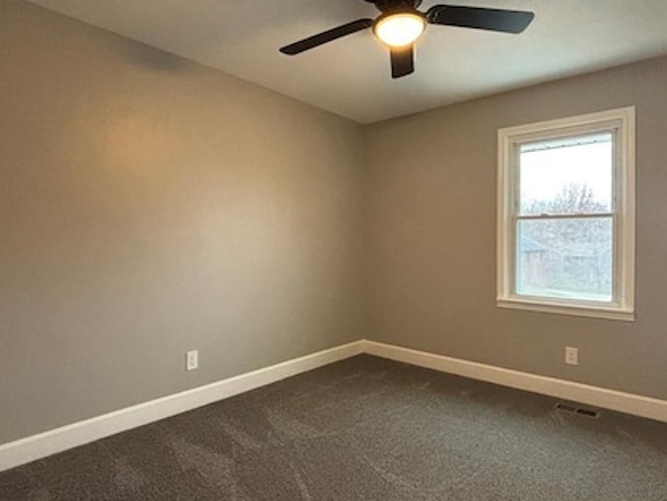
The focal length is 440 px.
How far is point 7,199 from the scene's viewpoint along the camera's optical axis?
7.90 feet

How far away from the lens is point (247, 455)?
254 cm

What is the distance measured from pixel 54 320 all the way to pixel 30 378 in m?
0.33

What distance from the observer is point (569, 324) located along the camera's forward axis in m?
3.35

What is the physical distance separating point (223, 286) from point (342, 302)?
1.41m

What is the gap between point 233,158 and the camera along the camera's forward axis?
3.50 m

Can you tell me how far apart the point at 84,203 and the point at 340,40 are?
6.18 feet

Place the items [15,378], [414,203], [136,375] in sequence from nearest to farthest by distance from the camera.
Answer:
[15,378]
[136,375]
[414,203]

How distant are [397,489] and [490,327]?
1958 mm

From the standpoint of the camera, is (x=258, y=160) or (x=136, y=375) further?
(x=258, y=160)

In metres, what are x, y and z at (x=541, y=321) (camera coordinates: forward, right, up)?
(3.49, 1.66, -0.56)

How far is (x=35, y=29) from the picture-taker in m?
2.48

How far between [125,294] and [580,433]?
3.04 metres

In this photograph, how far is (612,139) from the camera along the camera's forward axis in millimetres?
3174

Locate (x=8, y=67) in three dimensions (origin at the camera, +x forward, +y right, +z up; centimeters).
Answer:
(239, -175, 99)

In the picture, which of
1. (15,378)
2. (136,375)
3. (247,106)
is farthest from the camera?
(247,106)

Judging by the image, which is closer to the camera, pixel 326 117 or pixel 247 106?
pixel 247 106

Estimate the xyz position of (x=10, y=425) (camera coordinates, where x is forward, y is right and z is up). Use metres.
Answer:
(2.45, -1.76, -0.95)

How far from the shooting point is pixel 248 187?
3622mm

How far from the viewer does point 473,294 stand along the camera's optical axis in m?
3.88

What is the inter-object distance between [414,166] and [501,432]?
2467 mm

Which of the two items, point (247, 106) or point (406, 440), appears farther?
point (247, 106)

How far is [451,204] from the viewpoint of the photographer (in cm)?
402
